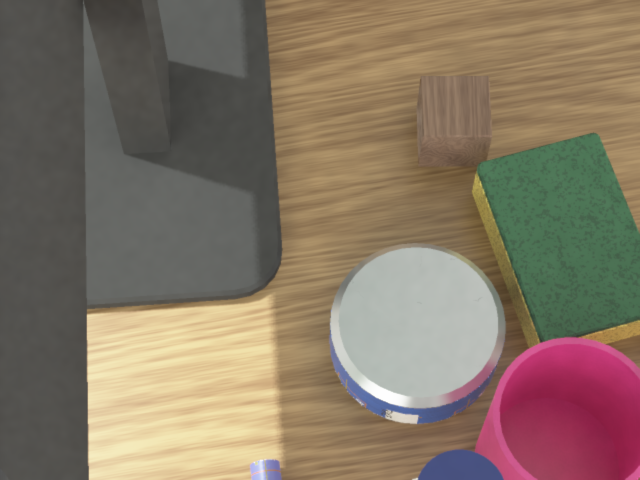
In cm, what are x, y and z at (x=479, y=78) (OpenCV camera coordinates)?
(8.3, -8.4, 76.5)

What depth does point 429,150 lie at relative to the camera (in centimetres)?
76.7

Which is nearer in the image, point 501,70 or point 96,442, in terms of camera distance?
point 96,442

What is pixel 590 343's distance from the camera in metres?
0.656

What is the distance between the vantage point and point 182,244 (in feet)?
2.479

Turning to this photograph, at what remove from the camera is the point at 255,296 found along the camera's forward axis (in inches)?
29.73

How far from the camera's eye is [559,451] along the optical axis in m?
0.719

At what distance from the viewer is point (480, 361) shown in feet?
2.313

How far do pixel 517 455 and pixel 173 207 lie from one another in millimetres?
215

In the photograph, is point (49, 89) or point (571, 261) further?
point (571, 261)

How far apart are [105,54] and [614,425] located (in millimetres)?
298

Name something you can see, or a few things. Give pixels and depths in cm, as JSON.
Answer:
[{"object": "can", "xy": [416, 333], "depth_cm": 71.0}, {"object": "sponge", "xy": [563, 240], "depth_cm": 73.3}]

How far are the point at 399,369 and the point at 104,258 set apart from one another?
0.538 feet

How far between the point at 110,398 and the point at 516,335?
0.206 metres

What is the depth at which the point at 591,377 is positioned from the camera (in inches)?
27.12

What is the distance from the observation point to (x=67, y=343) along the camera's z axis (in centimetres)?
53.5

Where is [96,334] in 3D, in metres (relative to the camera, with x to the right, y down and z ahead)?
(-0.113, 0.048, 0.747)
